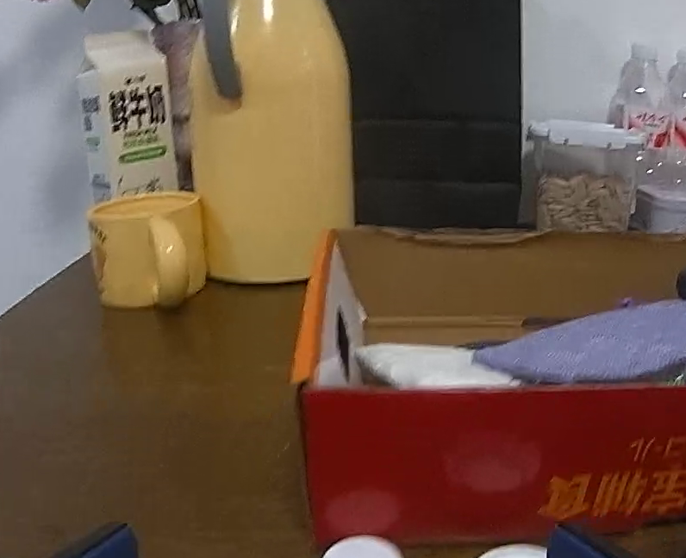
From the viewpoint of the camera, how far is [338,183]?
55.8cm

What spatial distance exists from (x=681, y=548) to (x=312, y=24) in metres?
0.464

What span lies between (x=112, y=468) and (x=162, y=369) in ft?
0.358

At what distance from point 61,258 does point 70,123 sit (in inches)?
7.39

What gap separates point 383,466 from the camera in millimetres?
215

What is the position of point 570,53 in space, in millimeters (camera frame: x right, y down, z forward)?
(267, -275, 706)

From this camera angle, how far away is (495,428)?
0.682 ft

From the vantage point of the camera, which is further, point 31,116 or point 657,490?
point 31,116

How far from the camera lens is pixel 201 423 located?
0.329 metres

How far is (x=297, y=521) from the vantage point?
0.251 m

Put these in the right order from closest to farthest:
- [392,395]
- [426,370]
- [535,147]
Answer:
[392,395], [426,370], [535,147]

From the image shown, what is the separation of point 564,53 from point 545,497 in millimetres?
630

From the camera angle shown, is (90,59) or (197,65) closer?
(197,65)

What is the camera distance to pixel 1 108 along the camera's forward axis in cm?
77.8

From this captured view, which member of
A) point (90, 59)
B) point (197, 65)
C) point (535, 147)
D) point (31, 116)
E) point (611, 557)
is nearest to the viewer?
point (611, 557)

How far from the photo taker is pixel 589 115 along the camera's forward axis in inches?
28.55

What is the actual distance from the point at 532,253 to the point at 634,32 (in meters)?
0.449

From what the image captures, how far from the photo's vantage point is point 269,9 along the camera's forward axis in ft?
1.616

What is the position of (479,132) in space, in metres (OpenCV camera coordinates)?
(0.137, -0.150, 0.633)

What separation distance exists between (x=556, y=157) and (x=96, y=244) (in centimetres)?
43.9

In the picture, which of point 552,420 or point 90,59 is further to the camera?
point 90,59

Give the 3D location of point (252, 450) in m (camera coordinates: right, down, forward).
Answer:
(-0.045, 0.083, 0.305)

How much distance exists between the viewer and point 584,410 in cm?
20.5
